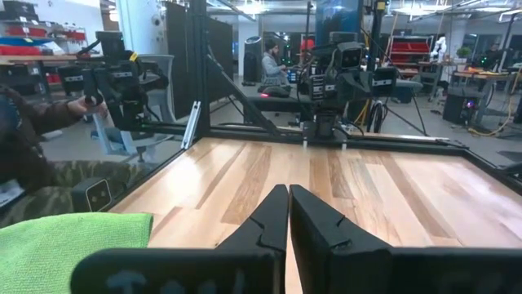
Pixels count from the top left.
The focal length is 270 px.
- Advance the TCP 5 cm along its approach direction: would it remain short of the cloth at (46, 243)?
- yes
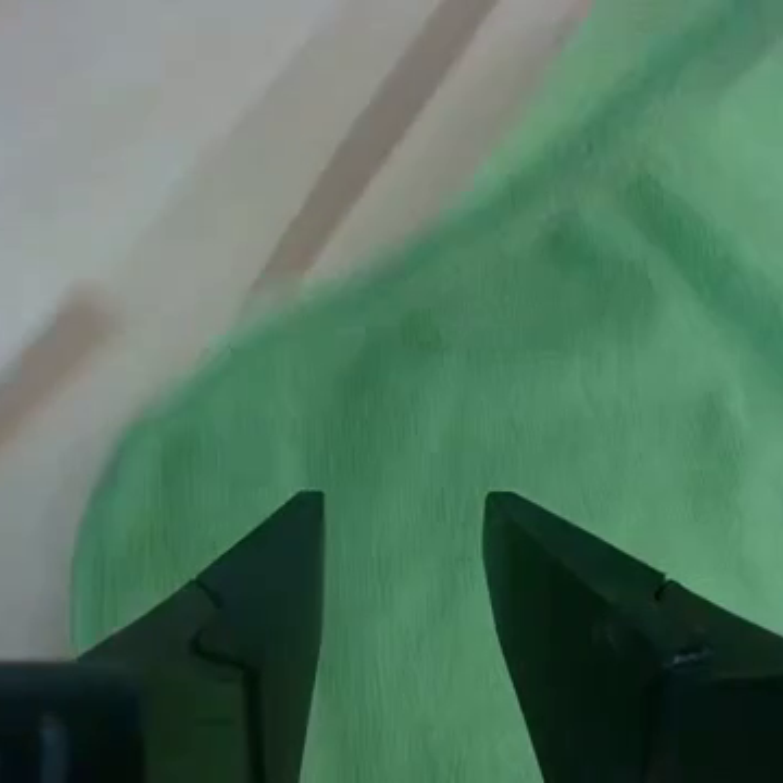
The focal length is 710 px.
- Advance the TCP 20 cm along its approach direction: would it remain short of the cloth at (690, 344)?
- no
